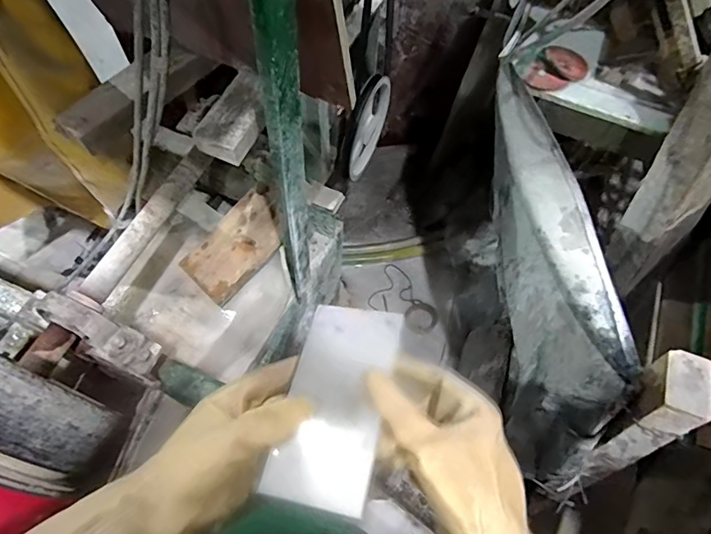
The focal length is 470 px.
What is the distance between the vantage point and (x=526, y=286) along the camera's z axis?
3.117ft

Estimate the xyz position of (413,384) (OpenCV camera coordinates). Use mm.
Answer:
(45, 90, 362)

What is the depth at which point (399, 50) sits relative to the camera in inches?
48.83

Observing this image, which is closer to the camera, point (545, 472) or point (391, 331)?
point (391, 331)

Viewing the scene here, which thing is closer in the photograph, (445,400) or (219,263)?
(445,400)

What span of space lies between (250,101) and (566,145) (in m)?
1.11

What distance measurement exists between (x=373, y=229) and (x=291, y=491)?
3.956ft

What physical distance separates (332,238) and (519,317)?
0.45 metres

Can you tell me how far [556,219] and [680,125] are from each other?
8.88 inches

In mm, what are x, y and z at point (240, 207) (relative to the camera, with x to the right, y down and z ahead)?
(-226, -117, 924)

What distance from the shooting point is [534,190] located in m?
0.80

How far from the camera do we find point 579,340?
77.2 centimetres

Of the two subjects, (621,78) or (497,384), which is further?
(497,384)

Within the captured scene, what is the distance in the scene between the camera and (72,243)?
4.431 feet

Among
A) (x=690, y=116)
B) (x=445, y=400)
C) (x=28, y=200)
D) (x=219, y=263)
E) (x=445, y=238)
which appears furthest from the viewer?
(x=445, y=238)

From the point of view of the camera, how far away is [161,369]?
0.76 meters

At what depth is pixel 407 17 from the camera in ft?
3.79

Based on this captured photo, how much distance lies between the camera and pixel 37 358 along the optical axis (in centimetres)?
61.3

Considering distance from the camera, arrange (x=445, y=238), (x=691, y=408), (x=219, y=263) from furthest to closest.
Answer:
(x=445, y=238) > (x=219, y=263) > (x=691, y=408)

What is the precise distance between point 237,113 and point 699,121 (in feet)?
2.20

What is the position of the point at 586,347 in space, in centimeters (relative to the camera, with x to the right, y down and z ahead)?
(37.0, 13.0, 75.0)

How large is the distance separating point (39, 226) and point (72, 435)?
1.06 metres

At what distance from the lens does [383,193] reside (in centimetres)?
153.2
